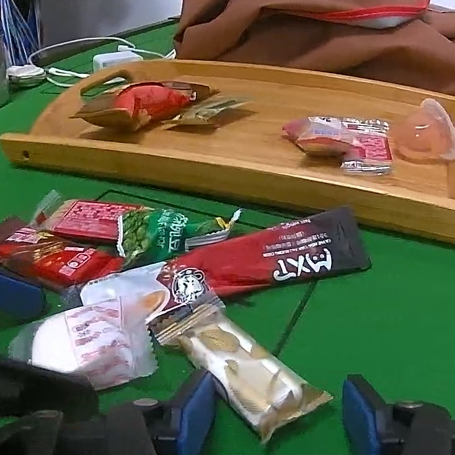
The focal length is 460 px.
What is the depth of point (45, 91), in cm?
51.1
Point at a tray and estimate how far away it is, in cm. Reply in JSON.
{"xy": [226, 166], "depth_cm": 27.4}
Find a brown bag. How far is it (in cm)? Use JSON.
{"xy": [350, 36], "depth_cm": 44.9}
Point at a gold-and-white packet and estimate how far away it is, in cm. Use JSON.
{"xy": [248, 371], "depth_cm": 16.0}
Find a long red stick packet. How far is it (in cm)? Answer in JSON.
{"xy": [276, 262], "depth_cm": 22.6}
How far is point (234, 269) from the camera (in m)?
0.217
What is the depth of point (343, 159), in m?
0.314
